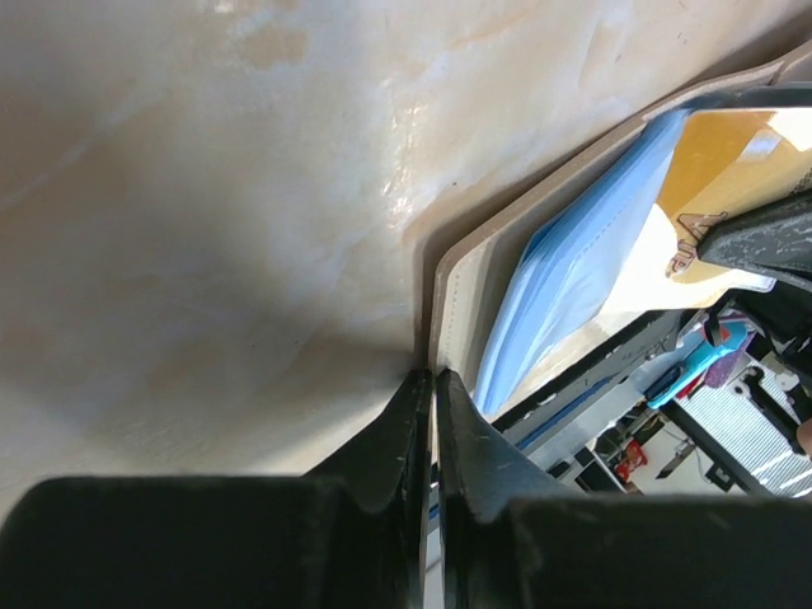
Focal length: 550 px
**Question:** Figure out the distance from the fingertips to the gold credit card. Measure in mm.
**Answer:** approx. 101 mm

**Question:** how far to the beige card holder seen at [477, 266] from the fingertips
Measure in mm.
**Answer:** approx. 48 mm

